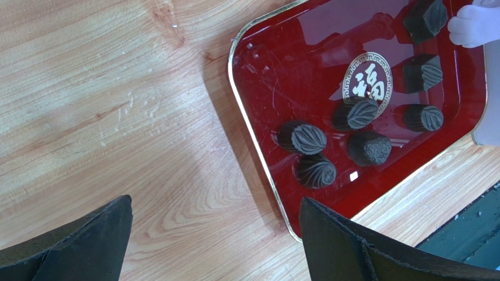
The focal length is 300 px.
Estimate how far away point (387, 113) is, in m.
0.255
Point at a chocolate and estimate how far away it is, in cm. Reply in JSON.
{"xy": [370, 144], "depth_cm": 23.7}
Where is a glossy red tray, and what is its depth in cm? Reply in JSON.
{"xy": [323, 40], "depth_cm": 21.7}
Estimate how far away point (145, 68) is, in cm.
17.6
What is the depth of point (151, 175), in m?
0.191
